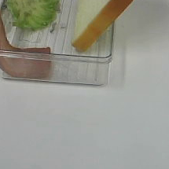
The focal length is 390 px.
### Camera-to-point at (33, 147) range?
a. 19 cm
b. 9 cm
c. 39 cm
c.

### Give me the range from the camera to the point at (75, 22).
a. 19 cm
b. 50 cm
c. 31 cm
b.

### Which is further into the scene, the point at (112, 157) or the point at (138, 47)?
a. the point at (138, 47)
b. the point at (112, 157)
a.

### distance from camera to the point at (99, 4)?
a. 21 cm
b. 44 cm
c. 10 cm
b.

